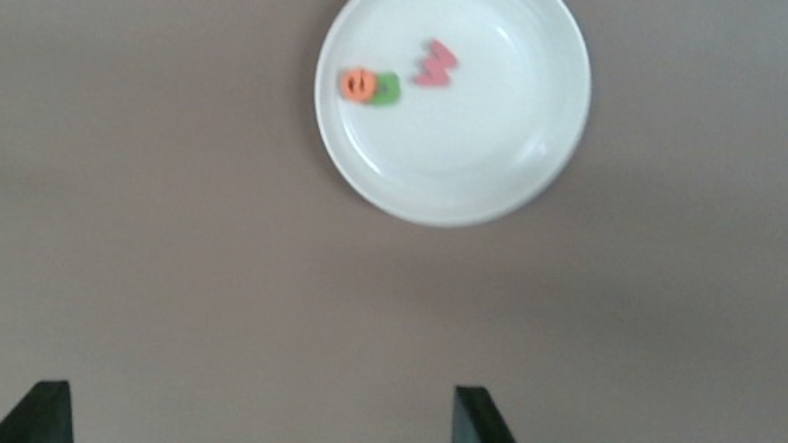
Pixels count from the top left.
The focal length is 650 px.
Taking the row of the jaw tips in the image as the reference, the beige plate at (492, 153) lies above it.
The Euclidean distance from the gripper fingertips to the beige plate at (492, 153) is 0.37 metres.
